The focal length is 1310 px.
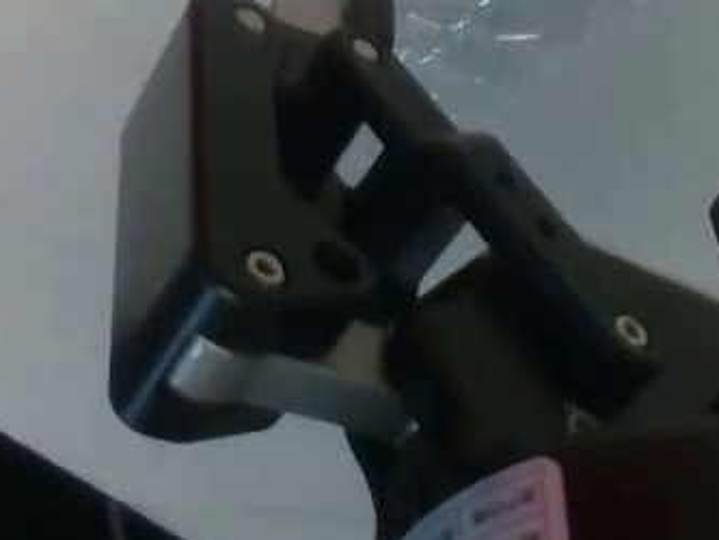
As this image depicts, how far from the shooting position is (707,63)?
1.264 ft

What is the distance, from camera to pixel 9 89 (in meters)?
0.438

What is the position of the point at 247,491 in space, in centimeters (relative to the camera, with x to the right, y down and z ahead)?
(-5.7, 11.3, 67.2)

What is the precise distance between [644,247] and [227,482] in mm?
289

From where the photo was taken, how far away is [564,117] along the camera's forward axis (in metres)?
0.412

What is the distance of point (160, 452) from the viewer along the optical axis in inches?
25.43

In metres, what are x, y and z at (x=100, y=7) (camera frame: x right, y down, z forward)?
(-0.078, -0.080, 0.401)

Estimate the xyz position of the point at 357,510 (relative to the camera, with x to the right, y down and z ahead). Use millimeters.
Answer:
(-1, 124, 676)

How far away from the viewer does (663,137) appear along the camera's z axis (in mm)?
414

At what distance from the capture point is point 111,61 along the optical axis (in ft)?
1.379

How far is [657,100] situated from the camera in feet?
1.315

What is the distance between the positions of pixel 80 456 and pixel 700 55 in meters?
0.397

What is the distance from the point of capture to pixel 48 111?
0.444 meters

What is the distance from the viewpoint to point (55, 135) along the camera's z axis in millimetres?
455
